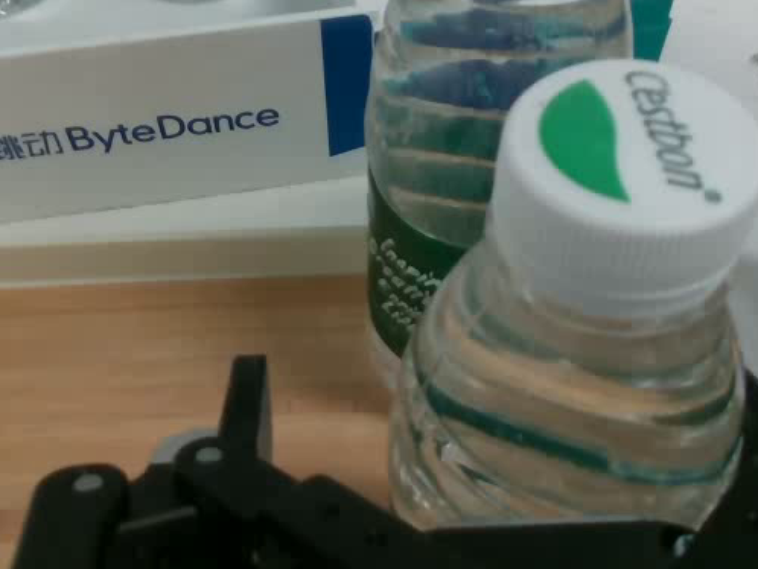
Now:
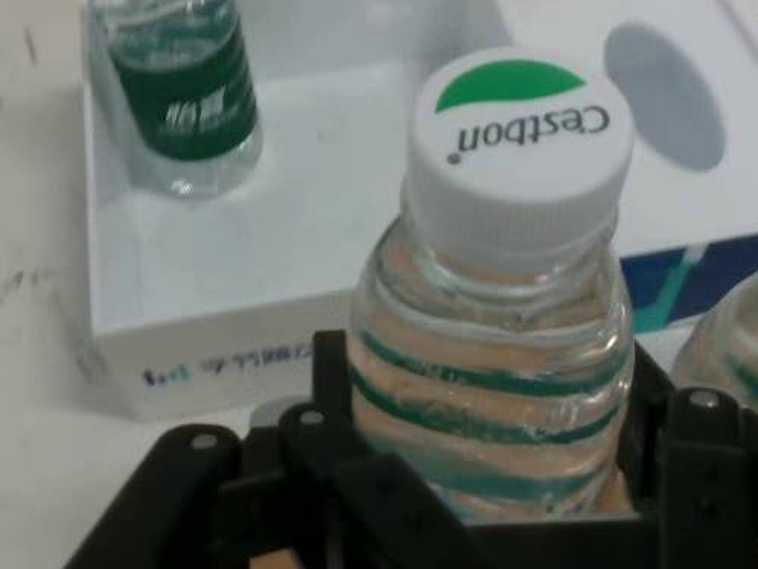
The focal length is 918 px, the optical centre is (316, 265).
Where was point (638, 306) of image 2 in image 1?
hidden
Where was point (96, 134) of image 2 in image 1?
out of view
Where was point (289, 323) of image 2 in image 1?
[4, 98]
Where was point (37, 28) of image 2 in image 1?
out of view
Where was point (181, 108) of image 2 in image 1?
out of view
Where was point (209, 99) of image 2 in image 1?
out of view
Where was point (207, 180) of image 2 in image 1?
out of view
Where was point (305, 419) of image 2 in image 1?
on the gripper
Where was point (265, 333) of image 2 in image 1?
out of view
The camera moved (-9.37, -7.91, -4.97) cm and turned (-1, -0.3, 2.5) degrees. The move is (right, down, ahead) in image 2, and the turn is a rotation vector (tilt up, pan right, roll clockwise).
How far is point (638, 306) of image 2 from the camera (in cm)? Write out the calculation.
In image 1: hidden, so can't triangulate
Depth ≈ 38.9 cm
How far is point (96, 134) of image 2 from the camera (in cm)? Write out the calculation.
In image 1: out of view, so can't triangulate
Depth ≈ 41.1 cm
